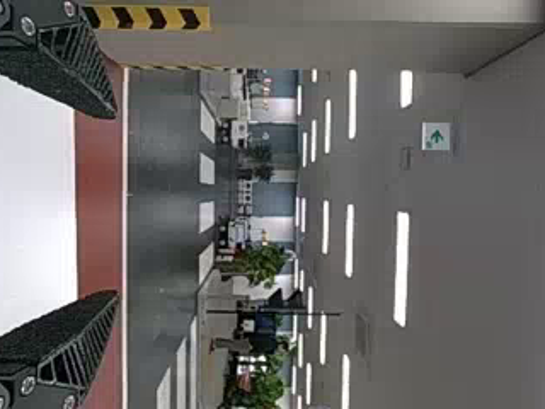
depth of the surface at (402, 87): 4.18 meters
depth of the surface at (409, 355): 3.95 meters
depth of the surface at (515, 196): 2.36 meters
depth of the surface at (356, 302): 6.09 meters
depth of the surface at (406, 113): 4.15 meters
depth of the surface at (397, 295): 4.18 meters
